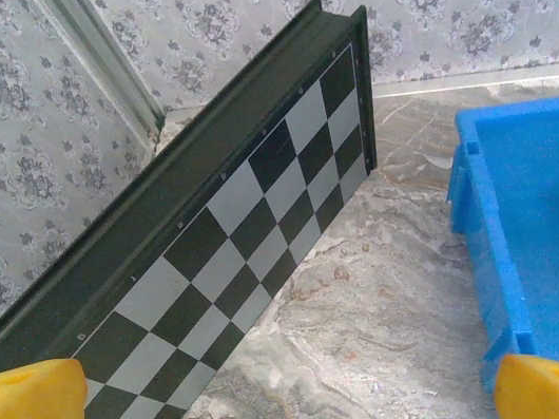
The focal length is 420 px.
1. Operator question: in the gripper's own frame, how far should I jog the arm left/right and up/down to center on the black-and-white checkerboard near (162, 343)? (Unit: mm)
left: 83 millimetres, down: 121 millimetres
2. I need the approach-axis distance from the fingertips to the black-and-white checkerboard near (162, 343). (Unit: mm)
148 millimetres
